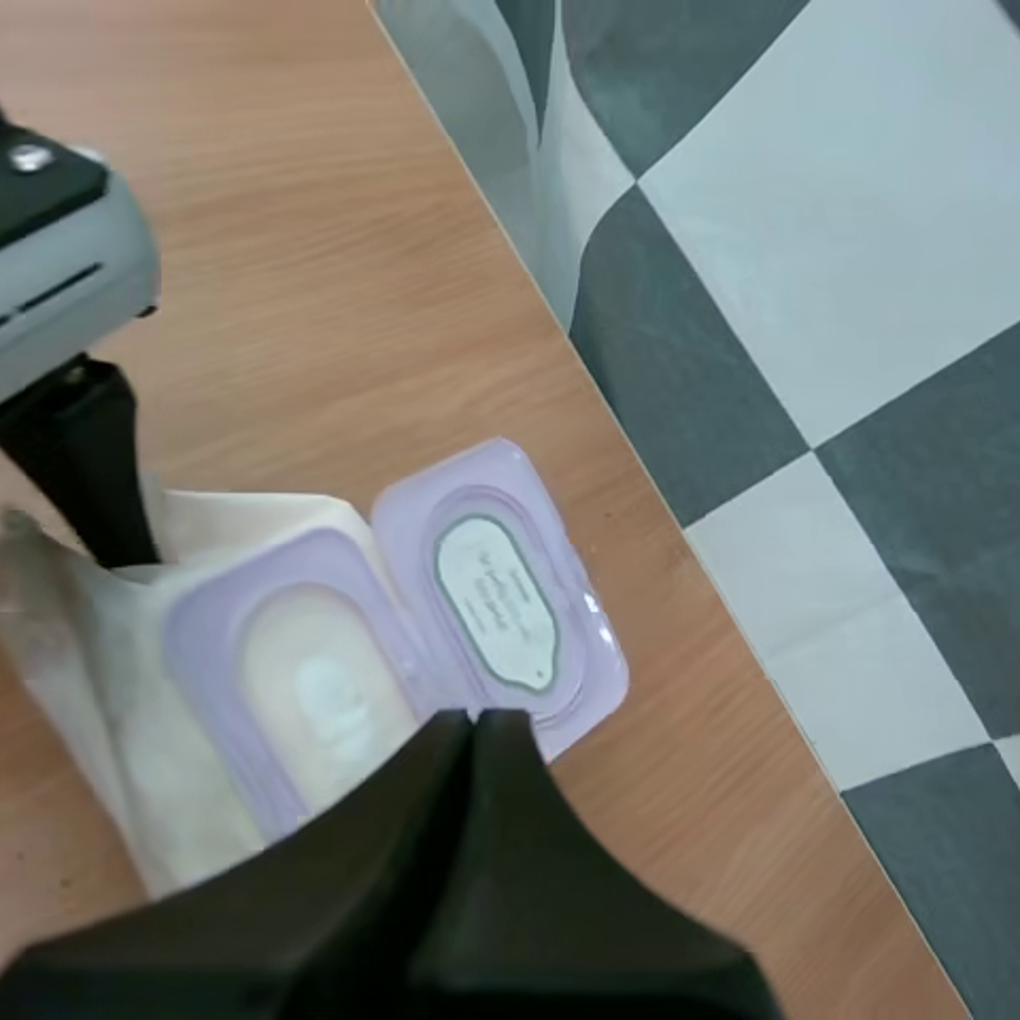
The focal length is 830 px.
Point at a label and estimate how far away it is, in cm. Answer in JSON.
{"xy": [491, 589], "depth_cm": 29.9}
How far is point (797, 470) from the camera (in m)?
0.40
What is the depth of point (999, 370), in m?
0.33
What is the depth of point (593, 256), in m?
0.44
